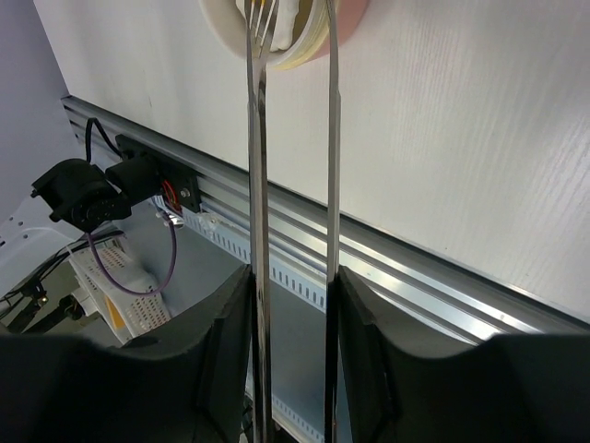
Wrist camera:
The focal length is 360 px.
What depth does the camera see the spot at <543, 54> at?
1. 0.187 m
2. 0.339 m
1. 0.187 m
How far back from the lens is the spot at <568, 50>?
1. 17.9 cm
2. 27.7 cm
1. 17.9 cm
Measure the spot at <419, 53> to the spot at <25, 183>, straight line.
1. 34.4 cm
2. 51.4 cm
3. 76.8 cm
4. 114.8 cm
3. 76.8 cm
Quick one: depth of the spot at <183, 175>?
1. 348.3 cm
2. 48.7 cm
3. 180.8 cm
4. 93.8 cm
2. 48.7 cm
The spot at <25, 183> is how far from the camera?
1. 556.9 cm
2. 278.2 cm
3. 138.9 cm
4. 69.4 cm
4. 69.4 cm
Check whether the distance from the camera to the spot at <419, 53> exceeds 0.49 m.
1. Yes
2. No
2. No
